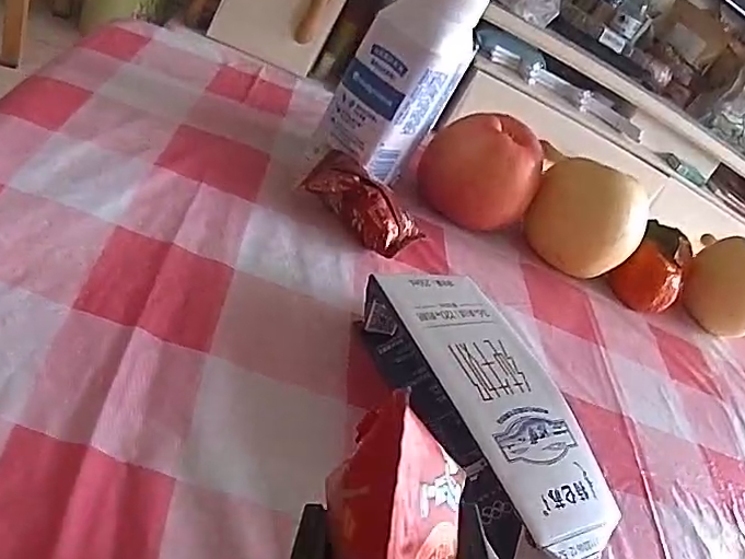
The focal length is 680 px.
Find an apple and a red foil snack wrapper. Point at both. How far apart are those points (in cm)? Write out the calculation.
Apple: at (482, 164), depth ~ 38.7 cm
Red foil snack wrapper: at (337, 178), depth ~ 33.8 cm
Offset across the image ~ 8.4 cm
Depth offset = 38.7 - 33.8 = 4.9 cm
Total distance = sqrt(offset across the image**2 + depth offset**2) = sqrt(8.4**2 + 4.9**2) = 9.7 cm
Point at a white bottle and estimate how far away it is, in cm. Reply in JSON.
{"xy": [416, 50], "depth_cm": 32.9}
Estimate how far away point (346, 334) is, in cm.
29.3
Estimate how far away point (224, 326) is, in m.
0.260
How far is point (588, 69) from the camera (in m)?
1.367
